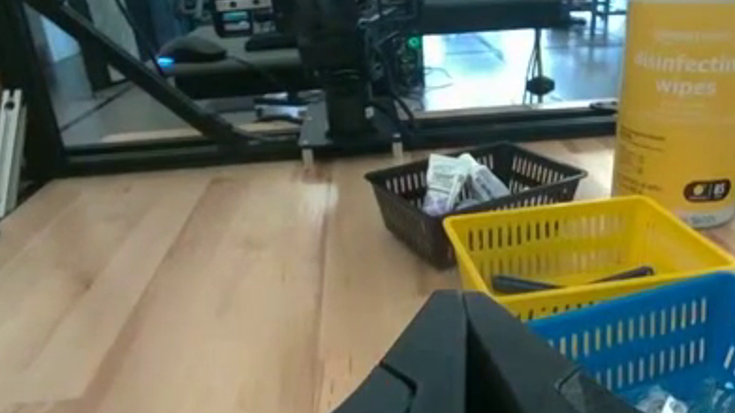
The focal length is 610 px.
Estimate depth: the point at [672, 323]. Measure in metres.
roughly 0.33 m
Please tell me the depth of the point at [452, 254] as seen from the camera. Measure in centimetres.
roughly 46 cm
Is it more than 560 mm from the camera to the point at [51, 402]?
no
